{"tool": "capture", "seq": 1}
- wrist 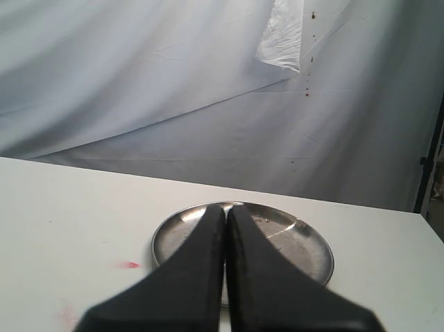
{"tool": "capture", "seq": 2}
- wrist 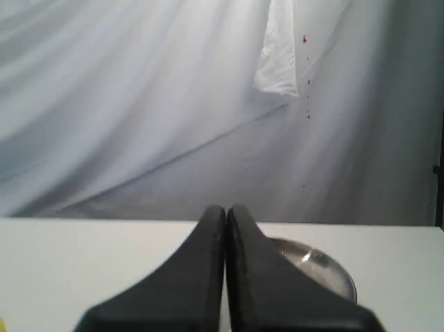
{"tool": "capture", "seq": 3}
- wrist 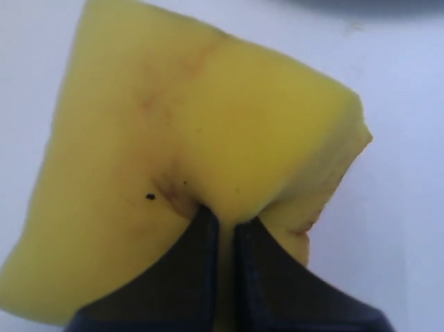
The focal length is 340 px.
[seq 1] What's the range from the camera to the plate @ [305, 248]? About 52.2 cm
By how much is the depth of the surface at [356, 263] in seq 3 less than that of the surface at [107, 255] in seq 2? 47.4 cm
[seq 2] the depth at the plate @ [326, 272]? About 52.4 cm
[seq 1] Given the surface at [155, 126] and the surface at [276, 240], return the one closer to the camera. The surface at [276, 240]
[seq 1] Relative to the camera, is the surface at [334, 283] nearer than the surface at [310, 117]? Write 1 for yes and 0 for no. 1
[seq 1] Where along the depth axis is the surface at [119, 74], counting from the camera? About 117.8 cm
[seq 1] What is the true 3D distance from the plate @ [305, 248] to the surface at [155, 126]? About 83.6 cm
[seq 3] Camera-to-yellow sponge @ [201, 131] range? About 12.6 cm
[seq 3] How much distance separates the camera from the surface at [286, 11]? About 17.4 cm
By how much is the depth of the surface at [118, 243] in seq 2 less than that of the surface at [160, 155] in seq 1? 59.6 cm
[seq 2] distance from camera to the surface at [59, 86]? About 119.6 cm
